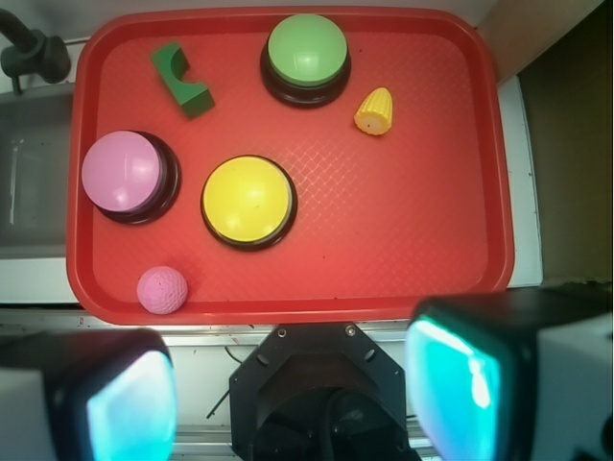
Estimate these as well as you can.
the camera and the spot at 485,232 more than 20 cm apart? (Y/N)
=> Y.
